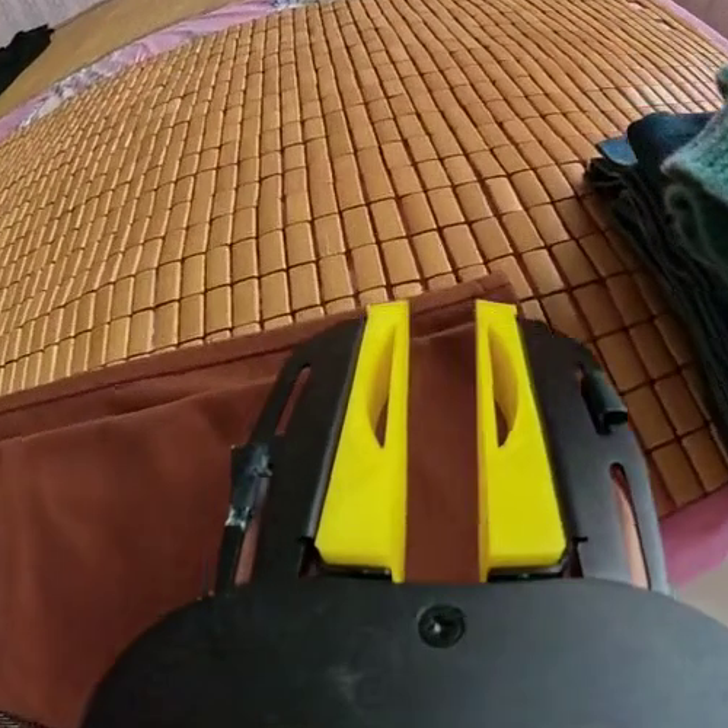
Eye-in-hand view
which is nearer, the surface at (721,335) or the surface at (264,246)
the surface at (721,335)

which is nearer, the surface at (706,341) or the surface at (319,482)
the surface at (319,482)

which is nearer, the surface at (532,211) or the surface at (380,166)
the surface at (532,211)

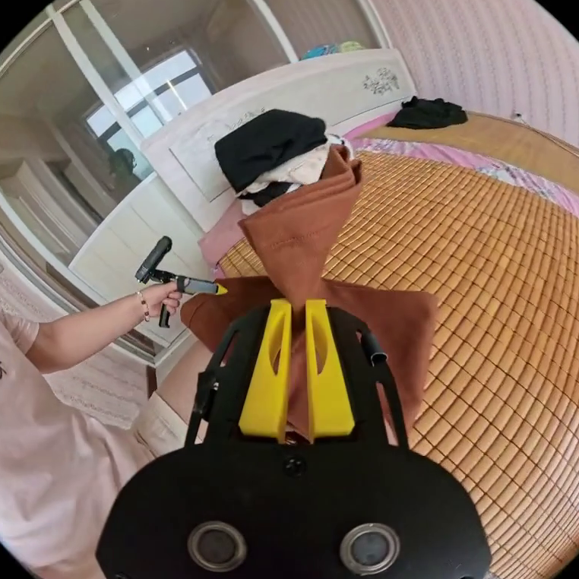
which is nearer, the surface at (342,419) or the surface at (392,476)
the surface at (392,476)

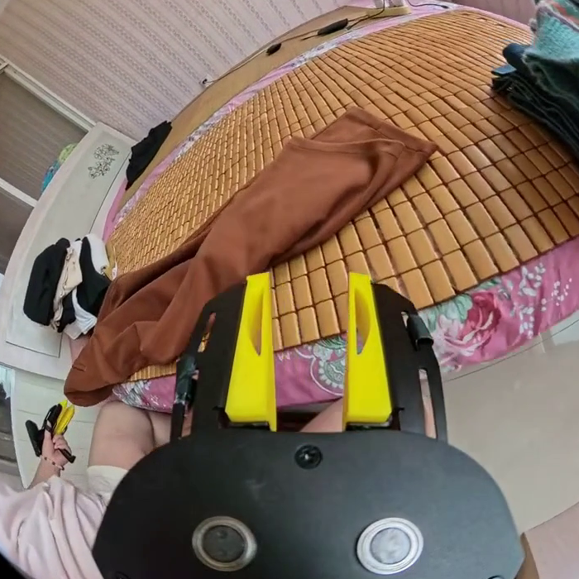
which is nearer, the surface at (246,271) or the surface at (489,193)
the surface at (489,193)

